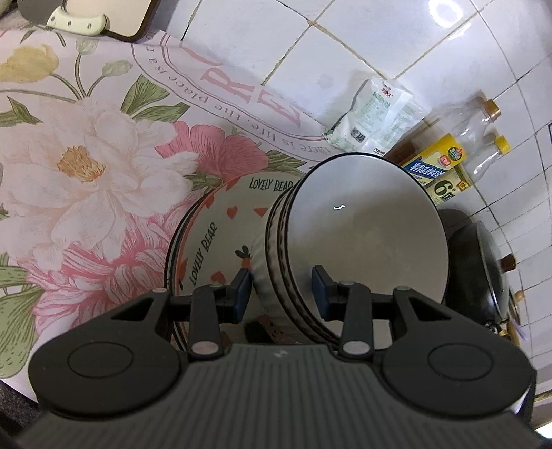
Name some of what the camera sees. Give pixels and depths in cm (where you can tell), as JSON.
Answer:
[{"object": "dark wok", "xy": [483, 262], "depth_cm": 38.9}, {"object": "cutting board", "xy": [127, 16]}, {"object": "white bag", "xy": [375, 114], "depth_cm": 34.8}]

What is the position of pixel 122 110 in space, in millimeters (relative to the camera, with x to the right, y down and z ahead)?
(-163, -107, 216)

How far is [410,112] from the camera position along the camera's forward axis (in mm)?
355

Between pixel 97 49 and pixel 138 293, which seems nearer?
pixel 138 293

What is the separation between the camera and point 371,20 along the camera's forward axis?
0.867 ft

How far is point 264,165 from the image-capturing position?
29.5 cm

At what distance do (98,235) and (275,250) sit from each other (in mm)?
142

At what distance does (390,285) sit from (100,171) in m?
0.253

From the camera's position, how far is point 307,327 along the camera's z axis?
119mm

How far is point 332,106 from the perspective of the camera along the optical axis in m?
0.396

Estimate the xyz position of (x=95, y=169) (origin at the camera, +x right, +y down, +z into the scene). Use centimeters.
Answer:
(-15.9, -3.9, 18.0)

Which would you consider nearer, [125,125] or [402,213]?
[402,213]

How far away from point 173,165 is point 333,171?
152 millimetres

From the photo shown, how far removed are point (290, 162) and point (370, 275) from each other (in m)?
0.189

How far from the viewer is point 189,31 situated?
30.2 cm

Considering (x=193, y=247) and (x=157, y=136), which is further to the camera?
(x=157, y=136)

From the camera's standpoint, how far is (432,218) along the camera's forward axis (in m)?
0.162

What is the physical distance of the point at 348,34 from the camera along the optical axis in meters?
0.289
